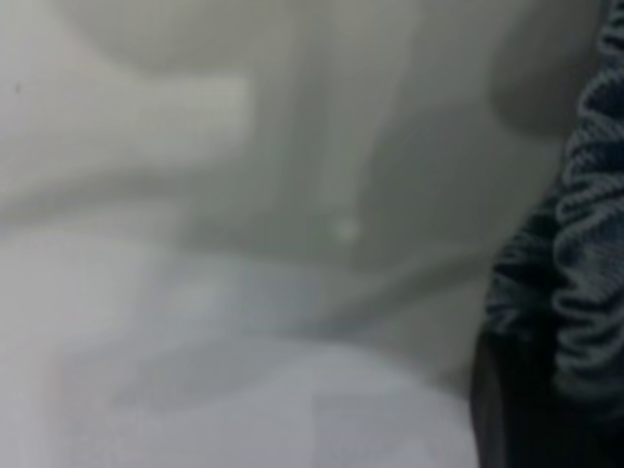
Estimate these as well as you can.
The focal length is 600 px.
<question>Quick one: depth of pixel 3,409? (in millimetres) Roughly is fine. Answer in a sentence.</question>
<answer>The depth at pixel 3,409 is 100 mm.</answer>
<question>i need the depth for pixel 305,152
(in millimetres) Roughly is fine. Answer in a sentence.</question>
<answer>Pixel 305,152 sits 98 mm from the camera.</answer>
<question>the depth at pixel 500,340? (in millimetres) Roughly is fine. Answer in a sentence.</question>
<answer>The camera is separated from pixel 500,340 by 104 mm.</answer>
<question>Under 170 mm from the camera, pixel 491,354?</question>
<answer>yes</answer>
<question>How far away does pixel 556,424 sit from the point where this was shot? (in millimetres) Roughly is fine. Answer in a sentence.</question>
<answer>From the lens, pixel 556,424 is about 92 mm away.</answer>
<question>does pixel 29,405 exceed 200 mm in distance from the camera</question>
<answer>no</answer>
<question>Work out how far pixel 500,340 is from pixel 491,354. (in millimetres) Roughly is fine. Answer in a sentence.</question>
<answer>The real-world distance between pixel 500,340 and pixel 491,354 is approximately 3 mm.</answer>
